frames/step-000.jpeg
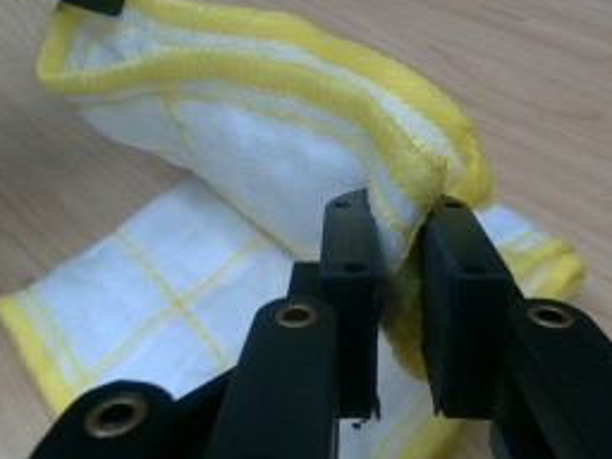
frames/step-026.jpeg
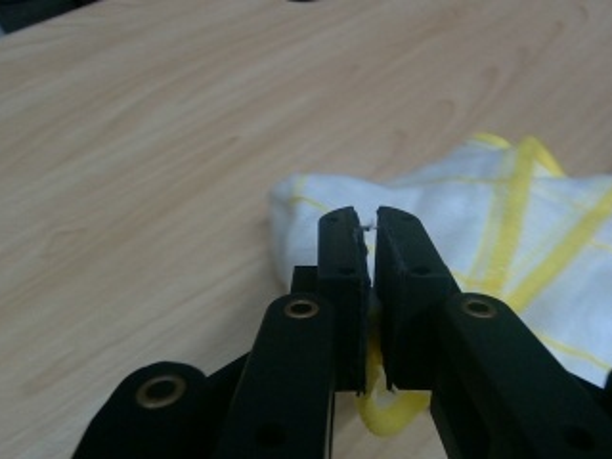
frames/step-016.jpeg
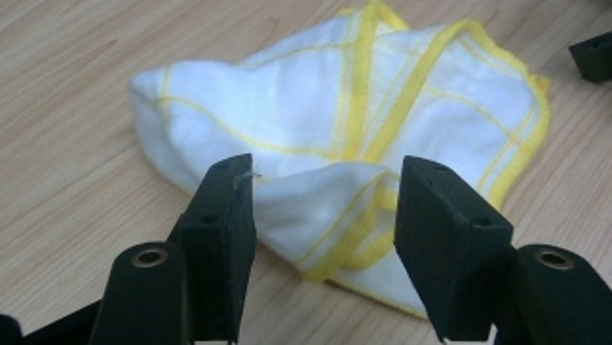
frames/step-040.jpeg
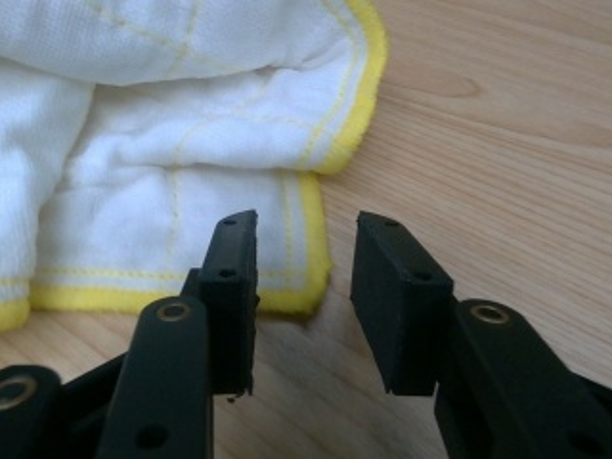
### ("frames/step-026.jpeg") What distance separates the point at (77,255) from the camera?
About 7.7 inches.

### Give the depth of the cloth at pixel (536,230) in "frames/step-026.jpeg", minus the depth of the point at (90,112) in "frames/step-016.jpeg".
-1.9 inches.

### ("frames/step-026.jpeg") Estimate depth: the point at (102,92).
About 10.2 inches.

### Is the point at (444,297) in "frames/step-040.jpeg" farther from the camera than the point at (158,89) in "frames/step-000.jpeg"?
No.

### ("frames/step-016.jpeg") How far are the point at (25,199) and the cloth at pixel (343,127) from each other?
About 5.8 inches.

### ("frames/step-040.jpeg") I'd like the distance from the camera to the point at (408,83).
About 6.4 inches.

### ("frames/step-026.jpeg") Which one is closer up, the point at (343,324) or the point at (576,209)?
The point at (343,324).

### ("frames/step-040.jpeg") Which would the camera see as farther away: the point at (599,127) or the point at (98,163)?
The point at (599,127).

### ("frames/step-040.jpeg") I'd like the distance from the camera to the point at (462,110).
About 6.1 inches.

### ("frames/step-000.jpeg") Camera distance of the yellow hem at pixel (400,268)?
About 3.6 inches.

